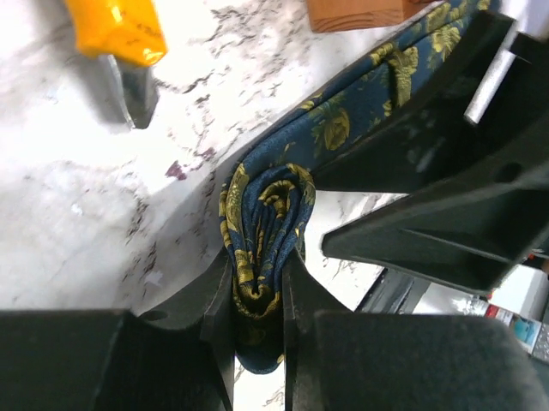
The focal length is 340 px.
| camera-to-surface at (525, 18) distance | 464 millimeters. |
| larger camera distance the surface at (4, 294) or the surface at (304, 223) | The surface at (304, 223). |
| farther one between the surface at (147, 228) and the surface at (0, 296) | The surface at (147, 228). |
